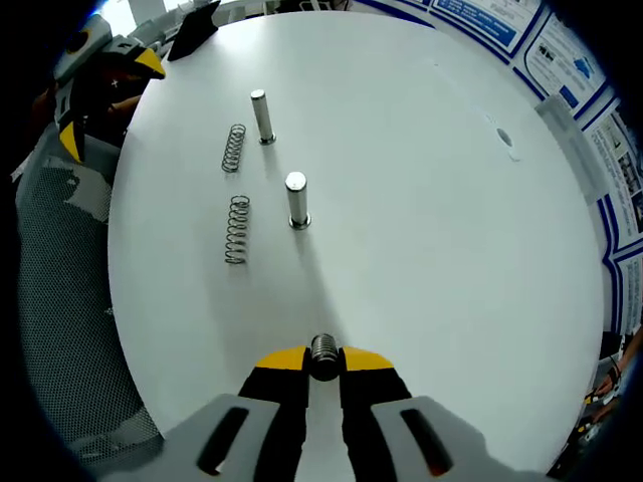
### Say the depth of point (329, 248). In inches, please.
The distance from the camera to point (329, 248) comes out to 6.2 in.

### distance from camera to point (326, 341)? In inches, please.
Along the camera's viewing axis, point (326, 341) is 4.9 in out.

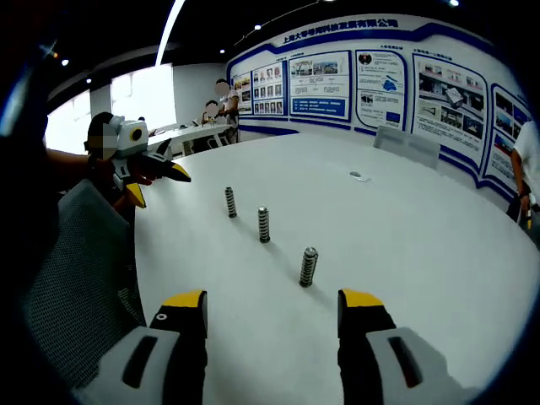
### Say the depth of point (202, 129). In inches, please.
The distance from the camera to point (202, 129) comes out to 78.2 in.

### distance from camera to point (162, 103)? In inches, please.
Along the camera's viewing axis, point (162, 103) is 124.1 in out.

